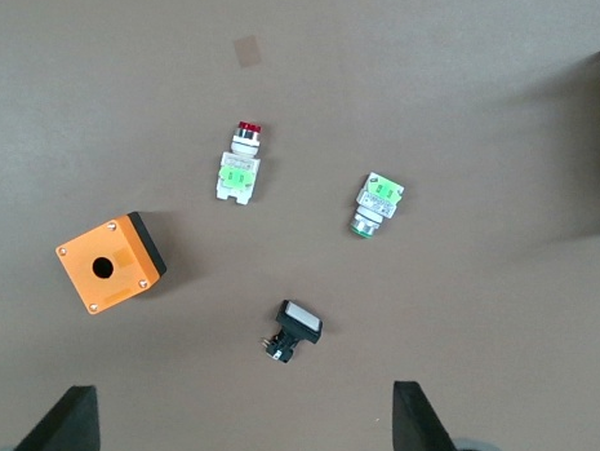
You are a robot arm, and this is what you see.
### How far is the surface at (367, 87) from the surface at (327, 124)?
Straight-line distance, the surface at (367, 87) to the surface at (327, 124): 2.2 inches.

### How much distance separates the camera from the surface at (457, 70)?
From where the picture was taken, the surface at (457, 70) is about 20.4 inches away.

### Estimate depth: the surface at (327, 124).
Seen from the camera, the surface at (327, 124) lies at a depth of 20.8 inches.

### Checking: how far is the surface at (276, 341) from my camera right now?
In this image, the depth of the surface at (276, 341) is roughly 21.8 inches.

